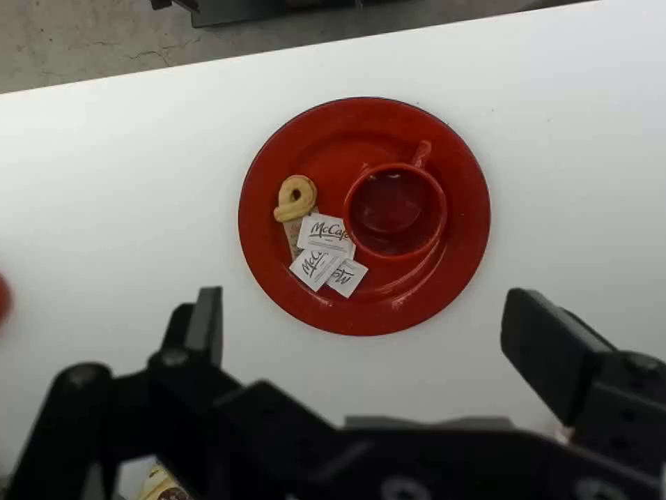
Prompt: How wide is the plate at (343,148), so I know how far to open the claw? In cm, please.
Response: 26.8 centimetres.

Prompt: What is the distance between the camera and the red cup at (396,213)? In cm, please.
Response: 54.3 centimetres.

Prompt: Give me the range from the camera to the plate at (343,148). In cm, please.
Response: 54.2 centimetres.

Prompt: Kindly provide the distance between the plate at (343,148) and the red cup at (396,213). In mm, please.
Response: 88 millimetres.

